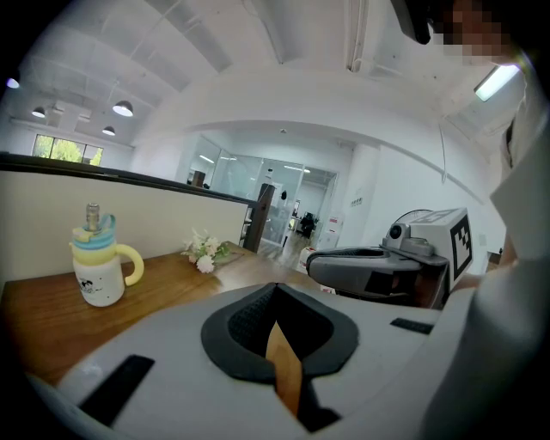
camera depth of the surface at <180, 245> ... 0.49 meters.
the surface at <316, 225> range from camera ... 3.91 meters.
more remote of the surface at <159, 264> and the surface at <373, 223> ... The surface at <373, 223>.
the surface at <369, 233> depth value ... 1.23 meters.
foreground pick, the surface at <296, 144> vs the surface at <282, 102> ... The surface at <282, 102>.
